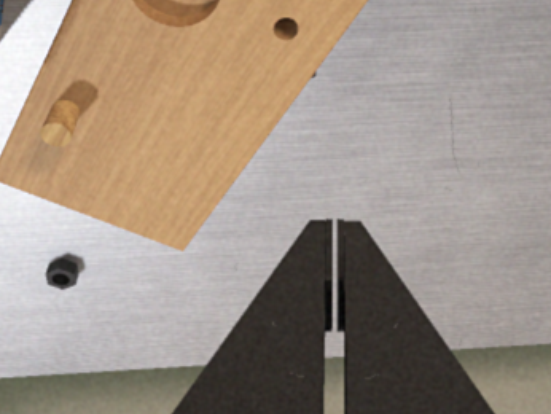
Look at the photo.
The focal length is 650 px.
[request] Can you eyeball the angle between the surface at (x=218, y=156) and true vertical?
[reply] 90 deg
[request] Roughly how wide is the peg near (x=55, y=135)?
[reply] 8 millimeters
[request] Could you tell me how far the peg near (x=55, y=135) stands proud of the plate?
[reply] 11 millimeters
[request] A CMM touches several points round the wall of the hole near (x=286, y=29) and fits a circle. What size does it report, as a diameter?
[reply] 7 millimeters
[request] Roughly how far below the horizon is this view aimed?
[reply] 48 deg
